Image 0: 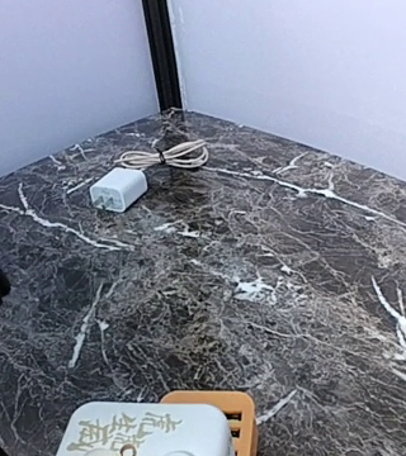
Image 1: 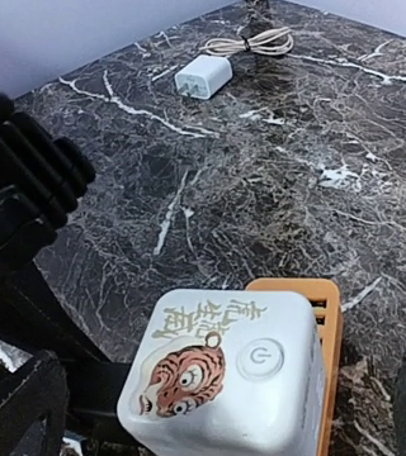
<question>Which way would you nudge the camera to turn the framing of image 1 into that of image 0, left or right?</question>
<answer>right</answer>
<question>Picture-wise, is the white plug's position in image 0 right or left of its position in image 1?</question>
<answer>left</answer>
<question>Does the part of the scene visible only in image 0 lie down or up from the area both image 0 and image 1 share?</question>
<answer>up</answer>
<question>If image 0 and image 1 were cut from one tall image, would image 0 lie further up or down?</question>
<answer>up</answer>
